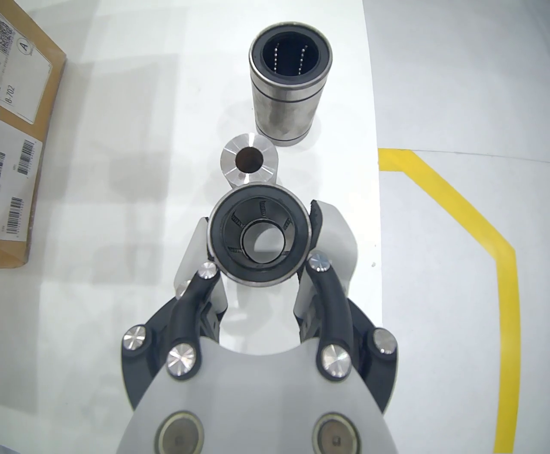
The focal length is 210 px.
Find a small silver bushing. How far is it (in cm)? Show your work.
Location: (249, 160)
Edges: (220, 162), (277, 156)
Size in pixels = √((277 − 220)² + (162 − 156)²) = 57 px
True size ≈ 3.7 cm
Depth = focal length × true size ÷ size in pixels = 210 × 3.7 ÷ 57 = 13.6 cm
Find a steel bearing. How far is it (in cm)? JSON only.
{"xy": [258, 234], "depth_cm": 15.2}
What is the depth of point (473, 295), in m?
0.698
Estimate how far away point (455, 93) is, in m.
0.840
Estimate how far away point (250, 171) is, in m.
0.134
